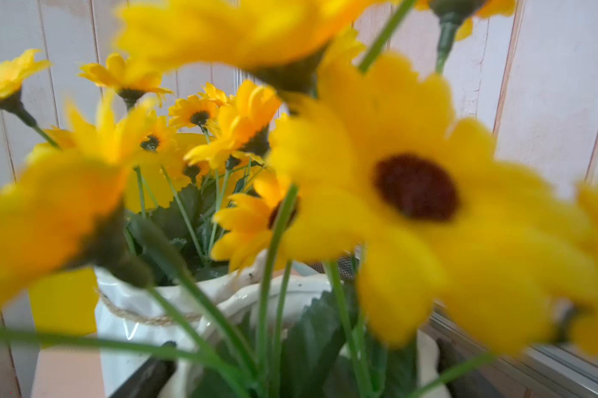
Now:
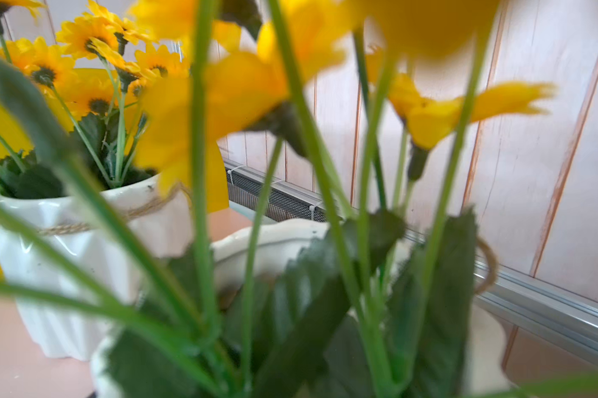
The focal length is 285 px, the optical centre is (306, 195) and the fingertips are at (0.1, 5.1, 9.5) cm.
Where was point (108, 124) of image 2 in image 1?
[203, 194]
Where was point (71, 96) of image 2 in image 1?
[169, 161]
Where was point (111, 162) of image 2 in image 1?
[205, 234]
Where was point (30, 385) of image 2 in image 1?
out of view
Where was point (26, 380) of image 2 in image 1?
out of view
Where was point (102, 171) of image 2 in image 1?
[194, 243]
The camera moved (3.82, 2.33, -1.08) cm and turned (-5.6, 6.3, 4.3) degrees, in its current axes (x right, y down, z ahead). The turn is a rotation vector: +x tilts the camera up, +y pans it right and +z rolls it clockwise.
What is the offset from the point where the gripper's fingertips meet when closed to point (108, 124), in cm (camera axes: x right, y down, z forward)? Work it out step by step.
In image 1: (203, 194)
Lens distortion: small
Corrected for the turn = (203, 194) rotated by (5.6, -6.3, -4.3) degrees = (165, 175)
Shift in x = 165 - 108 = 57 px
Pixels from centre = 165 - 306 = -141 px
Depth = (focal length * move right - pixels from centre * move ahead) / shift = (285 * 3.82 - (-141) * (-1.08)) / 57 = (1088.7 - 152.28) / 57 = 936.42 / 57 = 16.4 cm
Right of the camera ~ -11.4 cm
Down from the camera ~ -3.8 cm
Offset = (right, down, depth) - fingertips = (-11.4, -3.8, 16.4) - (0.1, 5.1, 9.5) = (-11.5, -8.9, 6.9) cm
If I closed now, would that point be between the fingertips? no
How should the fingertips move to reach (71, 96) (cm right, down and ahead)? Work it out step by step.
In image 1: (169, 161)
Lens distortion: small
Corrected for the turn = (169, 161) rotated by (5.6, -6.3, -4.3) degrees = (122, 142)
Shift in x = 122 - 71 = 51 px
Pixels from centre = 122 - 306 = -184 px
Depth = (focal length * move right - pixels from centre * move ahead) / shift = (285 * 3.82 - (-184) * (-1.08)) / 51 = (1088.7 - 198.72) / 51 = 889.98 / 51 = 17.5 cm
Right of the camera ~ -14.5 cm
Down from the camera ~ -5.7 cm
Offset = (right, down, depth) - fingertips = (-14.5, -5.7, 17.5) - (0.1, 5.1, 9.5) = (-14.6, -10.8, 8.0) cm
If I closed now, would that point be between the fingertips? no
